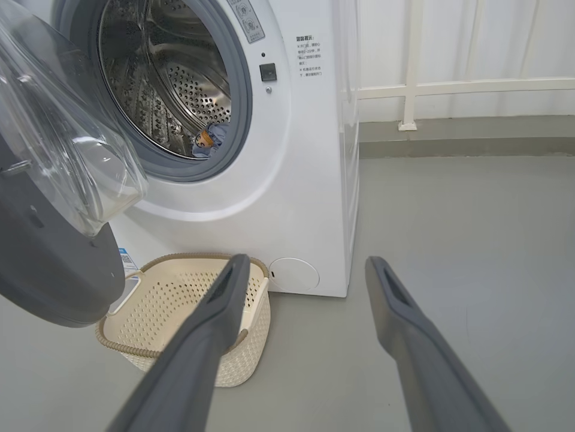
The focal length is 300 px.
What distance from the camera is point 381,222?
2.652ft

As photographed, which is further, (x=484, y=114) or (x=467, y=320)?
(x=484, y=114)

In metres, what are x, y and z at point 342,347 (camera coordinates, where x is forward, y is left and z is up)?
(0.521, -0.099, -0.234)

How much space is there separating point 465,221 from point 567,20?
30.10 inches

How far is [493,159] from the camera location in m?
1.026

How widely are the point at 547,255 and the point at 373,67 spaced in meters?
0.812

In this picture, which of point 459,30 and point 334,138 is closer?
point 334,138

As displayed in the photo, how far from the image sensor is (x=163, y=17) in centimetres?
62.8

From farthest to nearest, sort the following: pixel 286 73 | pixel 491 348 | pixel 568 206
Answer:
1. pixel 568 206
2. pixel 491 348
3. pixel 286 73

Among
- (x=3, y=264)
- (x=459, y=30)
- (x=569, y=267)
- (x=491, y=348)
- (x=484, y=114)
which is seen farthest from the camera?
(x=484, y=114)

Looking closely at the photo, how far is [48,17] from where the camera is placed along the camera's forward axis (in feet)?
1.340

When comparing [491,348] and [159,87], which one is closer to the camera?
[491,348]

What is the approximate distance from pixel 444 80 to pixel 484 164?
0.339m

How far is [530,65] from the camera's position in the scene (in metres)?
0.950

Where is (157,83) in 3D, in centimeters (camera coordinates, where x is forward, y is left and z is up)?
(70.2, 30.9, 31.4)

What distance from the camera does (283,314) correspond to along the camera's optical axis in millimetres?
600

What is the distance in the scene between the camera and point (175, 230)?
592 millimetres

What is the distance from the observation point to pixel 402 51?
39.55 inches

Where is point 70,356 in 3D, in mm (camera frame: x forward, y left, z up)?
(604, 445, -289)

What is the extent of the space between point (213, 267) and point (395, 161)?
2.713ft

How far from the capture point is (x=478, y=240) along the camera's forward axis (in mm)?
686

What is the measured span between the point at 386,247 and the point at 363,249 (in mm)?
55

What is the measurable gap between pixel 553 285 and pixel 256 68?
2.219ft
